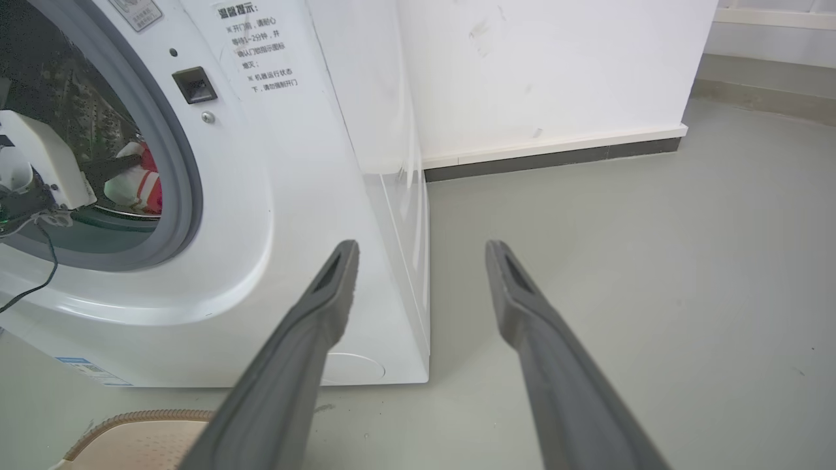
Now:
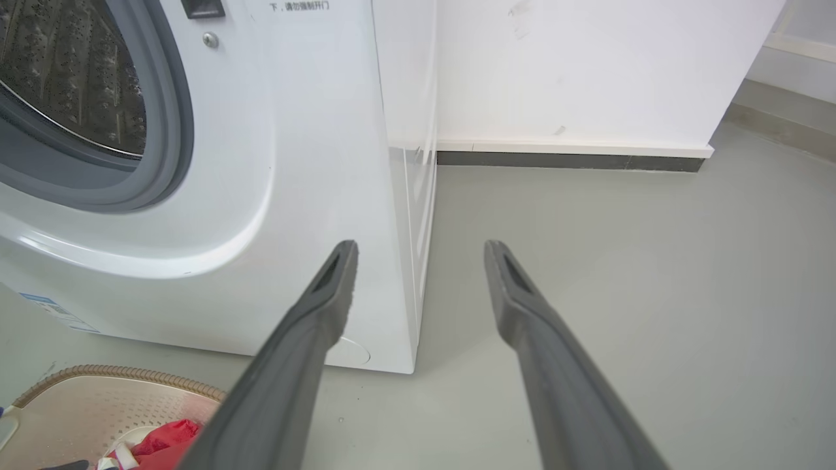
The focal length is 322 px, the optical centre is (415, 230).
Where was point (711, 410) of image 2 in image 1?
[719, 376]
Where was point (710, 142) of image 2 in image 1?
[683, 121]
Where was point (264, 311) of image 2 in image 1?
hidden
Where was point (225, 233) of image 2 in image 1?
[238, 274]
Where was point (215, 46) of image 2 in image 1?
[212, 121]
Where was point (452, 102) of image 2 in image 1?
[432, 122]
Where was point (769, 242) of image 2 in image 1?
[756, 207]
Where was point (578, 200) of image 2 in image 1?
[565, 195]
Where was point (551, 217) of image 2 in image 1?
[542, 215]
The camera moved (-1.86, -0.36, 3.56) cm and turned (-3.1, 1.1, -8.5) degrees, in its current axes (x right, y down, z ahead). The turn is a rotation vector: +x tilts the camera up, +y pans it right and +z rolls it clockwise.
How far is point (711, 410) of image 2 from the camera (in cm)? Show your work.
Match in image 1: (719, 376)
Lens distortion: too large to triangulate
Depth ≈ 42.6 cm
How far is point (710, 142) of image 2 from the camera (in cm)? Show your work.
Match in image 1: (683, 121)
Lens distortion: too large to triangulate
Depth ≈ 89.8 cm
